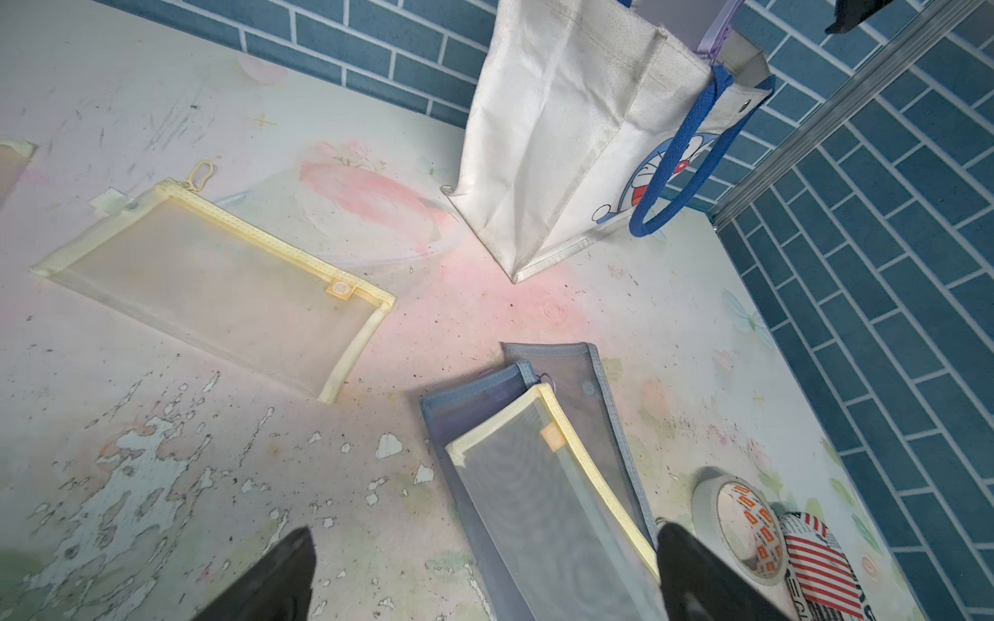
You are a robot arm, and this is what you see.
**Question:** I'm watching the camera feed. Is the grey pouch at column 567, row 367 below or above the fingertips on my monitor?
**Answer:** In the shot, the grey pouch at column 567, row 367 is above the fingertips.

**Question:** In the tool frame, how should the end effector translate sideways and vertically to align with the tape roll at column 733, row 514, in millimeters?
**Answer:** The in-plane displacement from the gripper axis to the tape roll at column 733, row 514 amounts to 266 millimeters to the right and 243 millimeters down.

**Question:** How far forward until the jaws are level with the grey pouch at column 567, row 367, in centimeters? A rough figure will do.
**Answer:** Looks like 26 centimeters.

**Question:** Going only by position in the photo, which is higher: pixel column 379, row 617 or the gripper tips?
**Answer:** The gripper tips are higher in the photo.

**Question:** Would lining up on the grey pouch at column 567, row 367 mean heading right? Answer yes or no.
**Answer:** yes

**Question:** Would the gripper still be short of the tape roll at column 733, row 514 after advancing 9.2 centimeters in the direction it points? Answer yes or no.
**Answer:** yes

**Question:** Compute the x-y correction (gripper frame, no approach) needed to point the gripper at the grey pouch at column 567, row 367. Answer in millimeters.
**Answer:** Move 90 millimeters to the right and 118 millimeters down.

